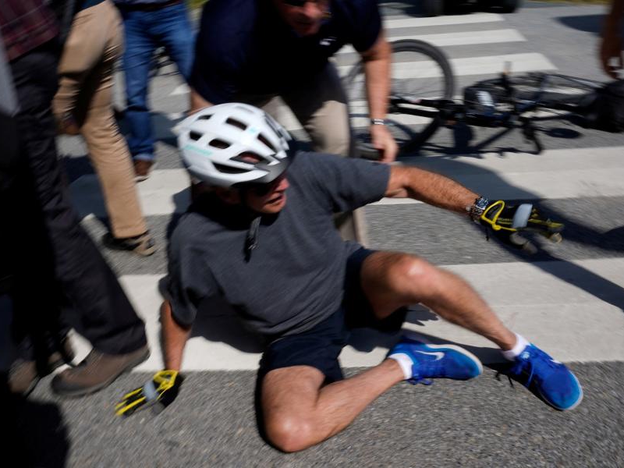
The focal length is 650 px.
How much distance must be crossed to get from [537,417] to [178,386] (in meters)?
1.43

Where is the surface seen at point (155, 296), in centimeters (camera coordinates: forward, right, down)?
(351, -85, 34)

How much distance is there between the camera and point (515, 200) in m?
4.12

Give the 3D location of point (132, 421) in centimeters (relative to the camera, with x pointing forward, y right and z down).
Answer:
(264, -73, 77)

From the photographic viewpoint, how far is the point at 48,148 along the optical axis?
100 inches

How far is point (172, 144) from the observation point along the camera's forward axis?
5602 mm

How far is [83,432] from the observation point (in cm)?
262

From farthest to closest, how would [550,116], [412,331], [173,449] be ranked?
1. [550,116]
2. [412,331]
3. [173,449]

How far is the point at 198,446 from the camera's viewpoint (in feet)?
8.18

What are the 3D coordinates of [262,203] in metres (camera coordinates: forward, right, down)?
(2.48, -0.19, -0.12)

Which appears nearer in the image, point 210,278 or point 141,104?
point 210,278

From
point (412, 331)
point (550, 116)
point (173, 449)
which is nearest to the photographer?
point (173, 449)

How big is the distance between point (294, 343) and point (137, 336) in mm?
761

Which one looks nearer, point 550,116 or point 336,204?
point 336,204

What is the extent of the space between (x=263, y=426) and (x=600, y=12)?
829 cm

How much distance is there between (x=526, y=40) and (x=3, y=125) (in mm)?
6908

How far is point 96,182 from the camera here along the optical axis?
16.5 ft

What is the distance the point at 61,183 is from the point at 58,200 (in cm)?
8

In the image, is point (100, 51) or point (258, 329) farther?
point (100, 51)

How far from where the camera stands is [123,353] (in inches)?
113

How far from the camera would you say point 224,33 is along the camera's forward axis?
109 inches

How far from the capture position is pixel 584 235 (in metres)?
3.68

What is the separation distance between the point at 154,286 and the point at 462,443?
6.35 feet
